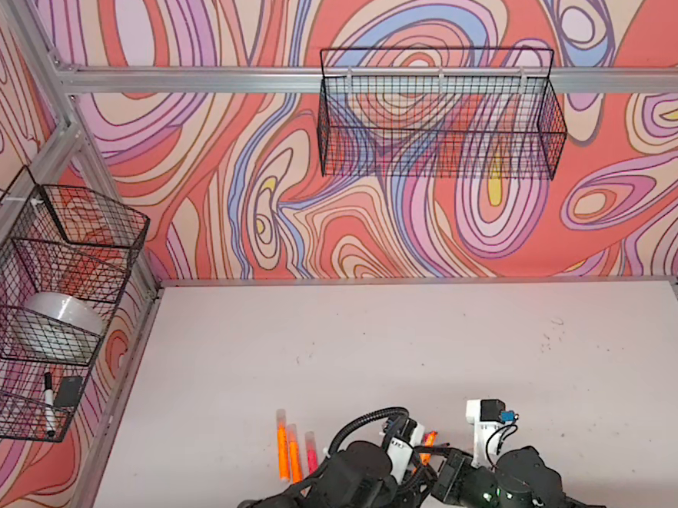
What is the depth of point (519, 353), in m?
1.116
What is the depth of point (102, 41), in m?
0.886
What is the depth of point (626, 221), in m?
1.177
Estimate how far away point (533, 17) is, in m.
0.887
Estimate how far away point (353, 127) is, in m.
1.025
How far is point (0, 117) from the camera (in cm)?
80.2
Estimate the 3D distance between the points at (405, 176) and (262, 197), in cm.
28.7
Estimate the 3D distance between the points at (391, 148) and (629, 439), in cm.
67.9
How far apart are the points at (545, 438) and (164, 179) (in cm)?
86.1
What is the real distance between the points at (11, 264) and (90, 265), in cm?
10.0
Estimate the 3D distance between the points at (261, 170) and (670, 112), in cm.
75.1
